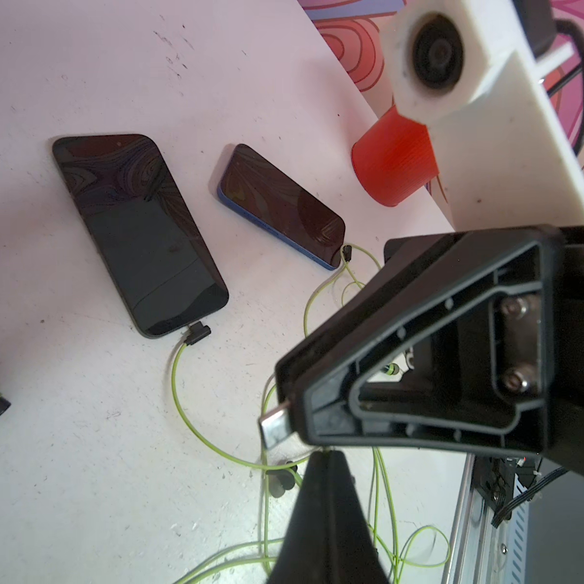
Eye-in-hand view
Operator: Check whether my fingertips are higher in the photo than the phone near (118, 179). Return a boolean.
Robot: False.
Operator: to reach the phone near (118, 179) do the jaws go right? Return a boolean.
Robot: False
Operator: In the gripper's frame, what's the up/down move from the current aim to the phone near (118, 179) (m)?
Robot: 0.045 metres up.
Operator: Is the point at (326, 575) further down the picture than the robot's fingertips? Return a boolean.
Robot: True.
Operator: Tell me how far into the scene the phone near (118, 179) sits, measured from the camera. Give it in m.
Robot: 0.244 metres.
